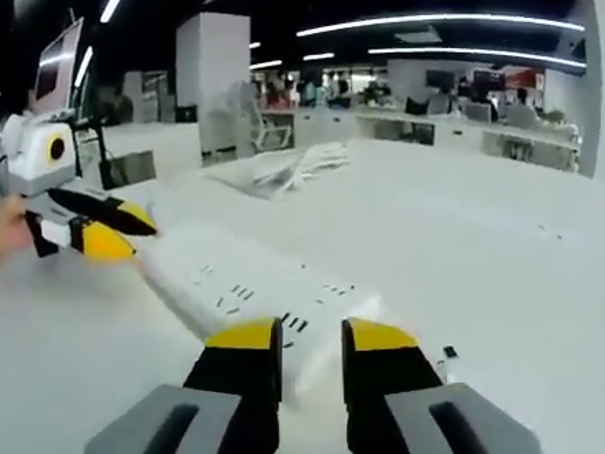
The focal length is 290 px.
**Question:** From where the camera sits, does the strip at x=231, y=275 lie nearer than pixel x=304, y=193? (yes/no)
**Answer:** Yes

